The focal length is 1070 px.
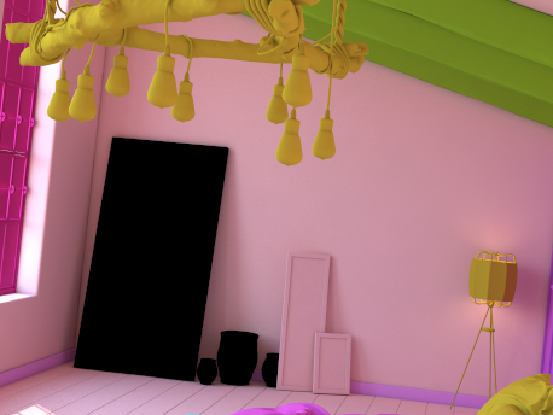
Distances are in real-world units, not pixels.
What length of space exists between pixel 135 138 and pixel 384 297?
2.87 metres

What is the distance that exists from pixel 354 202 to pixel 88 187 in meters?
2.59

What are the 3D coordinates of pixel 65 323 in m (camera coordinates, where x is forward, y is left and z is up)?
(10.38, 1.99, -1.10)

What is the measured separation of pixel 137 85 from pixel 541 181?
158 inches

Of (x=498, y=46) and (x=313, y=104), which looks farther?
(x=313, y=104)

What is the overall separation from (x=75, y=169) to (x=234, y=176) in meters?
1.49

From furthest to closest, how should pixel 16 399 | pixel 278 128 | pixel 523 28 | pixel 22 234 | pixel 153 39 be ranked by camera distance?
pixel 278 128, pixel 22 234, pixel 16 399, pixel 523 28, pixel 153 39

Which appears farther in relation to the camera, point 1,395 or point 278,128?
point 278,128

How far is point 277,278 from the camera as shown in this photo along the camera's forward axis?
1031 centimetres

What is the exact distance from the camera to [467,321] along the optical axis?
32.7ft

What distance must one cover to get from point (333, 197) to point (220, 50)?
18.5 ft

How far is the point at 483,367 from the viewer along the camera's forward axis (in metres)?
9.94

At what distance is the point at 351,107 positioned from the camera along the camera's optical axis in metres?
10.2

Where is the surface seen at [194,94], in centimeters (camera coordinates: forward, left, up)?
(1045, 78, 110)

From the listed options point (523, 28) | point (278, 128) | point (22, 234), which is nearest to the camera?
point (523, 28)

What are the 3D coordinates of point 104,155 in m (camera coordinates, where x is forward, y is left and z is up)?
(10.62, 1.67, 0.52)

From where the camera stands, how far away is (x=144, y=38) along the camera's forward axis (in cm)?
463

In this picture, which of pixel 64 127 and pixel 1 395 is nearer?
pixel 1 395

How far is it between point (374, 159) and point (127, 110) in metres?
2.47

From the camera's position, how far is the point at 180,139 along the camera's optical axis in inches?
413

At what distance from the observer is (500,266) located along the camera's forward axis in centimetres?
942

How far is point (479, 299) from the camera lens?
995cm

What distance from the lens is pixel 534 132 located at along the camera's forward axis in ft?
32.3
